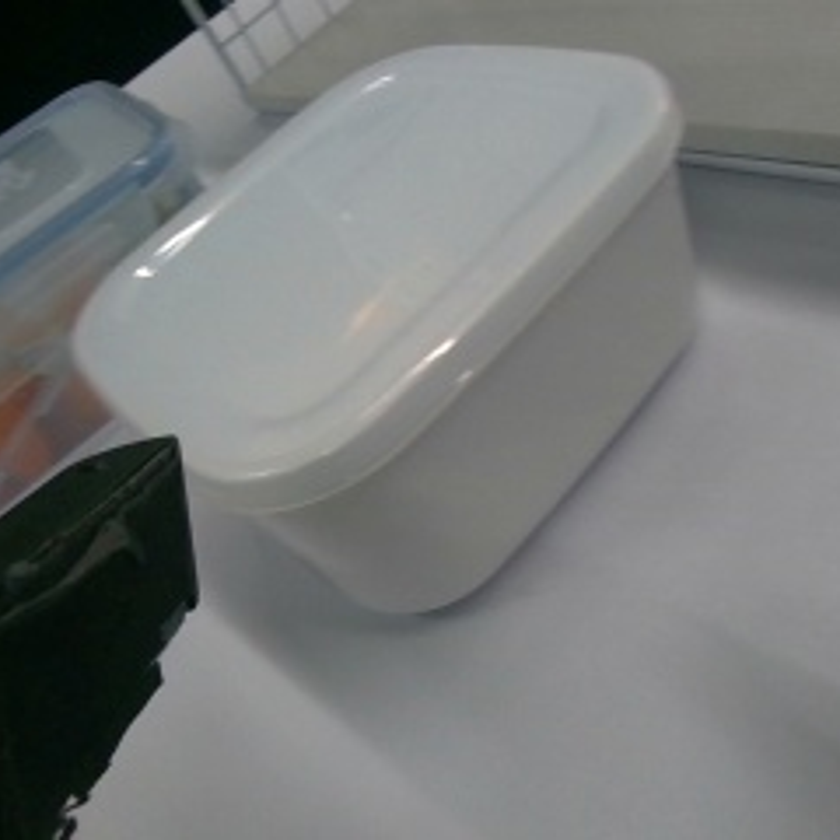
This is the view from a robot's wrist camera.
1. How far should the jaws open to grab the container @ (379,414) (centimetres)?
12.0 centimeters.
